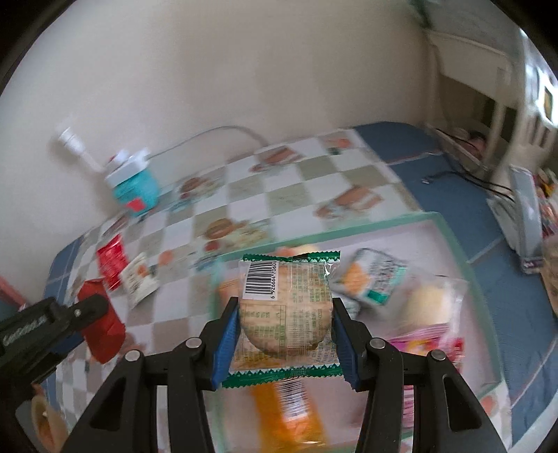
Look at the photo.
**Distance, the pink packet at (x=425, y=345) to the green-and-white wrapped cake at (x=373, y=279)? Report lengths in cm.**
~8.7 cm

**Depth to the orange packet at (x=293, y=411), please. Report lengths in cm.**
~13.2 cm

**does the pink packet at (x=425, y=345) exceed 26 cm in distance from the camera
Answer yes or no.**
no

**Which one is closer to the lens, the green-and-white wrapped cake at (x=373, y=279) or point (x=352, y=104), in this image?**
the green-and-white wrapped cake at (x=373, y=279)

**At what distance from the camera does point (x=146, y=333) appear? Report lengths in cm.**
~24.3 cm

